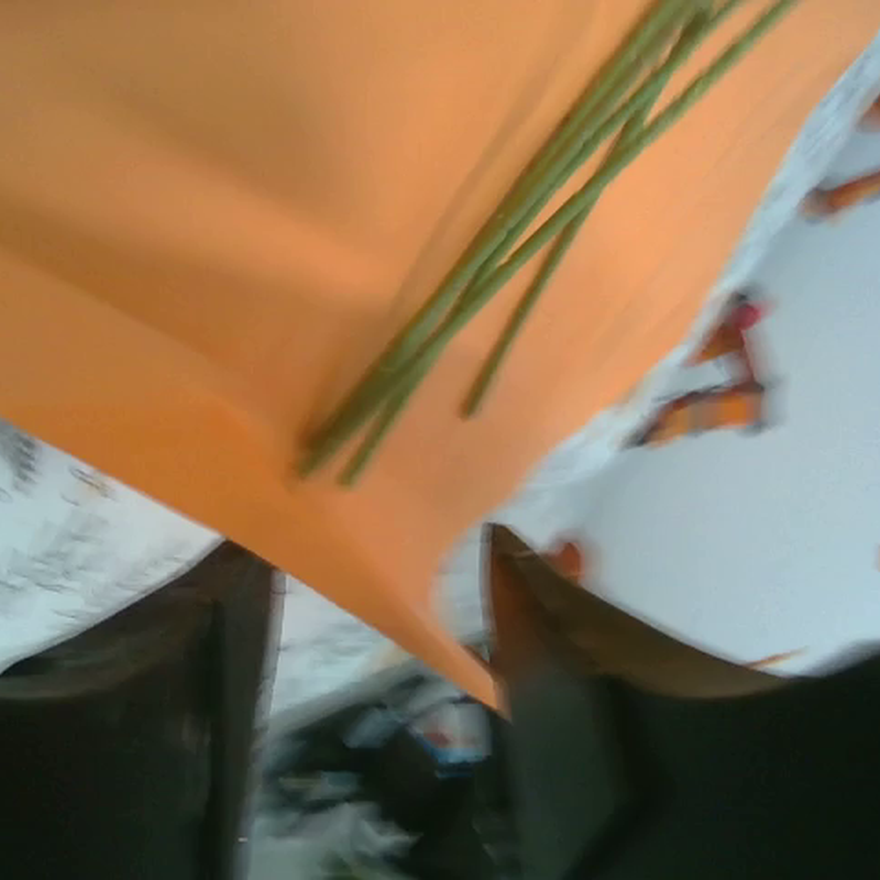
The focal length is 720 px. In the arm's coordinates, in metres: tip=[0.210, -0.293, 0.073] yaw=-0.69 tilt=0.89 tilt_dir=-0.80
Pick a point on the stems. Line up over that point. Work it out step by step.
Stems: at (527, 241)
Going straight down, the gripper lands at: (193, 394)
Error right in the image ~ 0.133 m
Error up in the image ~ -0.032 m (measured in the arm's xy plane; from this camera angle, the point appears above the landing spot)
Image right, in the arm's axes = (cos(yaw), sin(yaw)) = (cos(-0.69), sin(-0.69)) = (0.771, -0.637)
Image up, in the arm's axes = (-sin(yaw), cos(yaw)) = (0.637, 0.771)
Move = error right * image right + error up * image up = 0.133 * (0.771, -0.637) + (-0.032) * (0.637, 0.771) = (0.082, -0.109) m
New position = tip + move = (0.210, -0.293) + (0.082, -0.109) = (0.292, -0.402) m
Distance to move = sqrt(0.082**2 + (-0.109)**2) = 0.136 m
Already lined up (within 0.02 m)? 0.136 >= 0.02, so no
